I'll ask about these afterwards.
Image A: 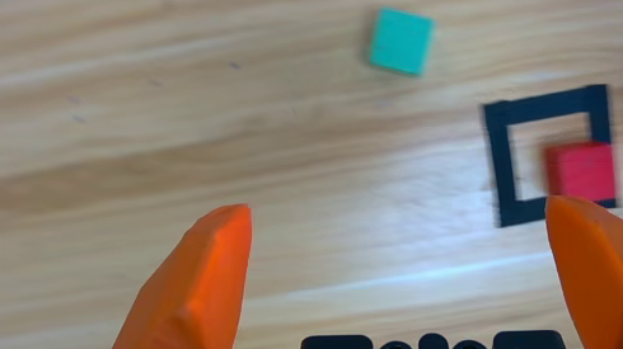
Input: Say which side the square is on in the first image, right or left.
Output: right
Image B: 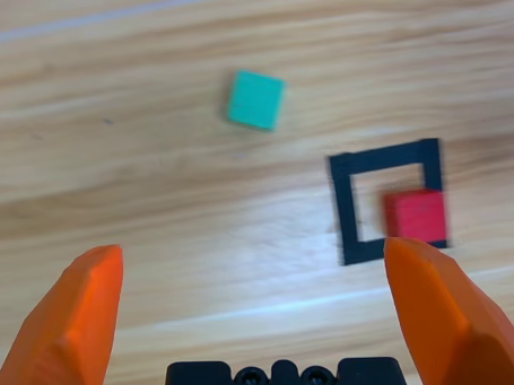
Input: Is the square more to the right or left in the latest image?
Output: right
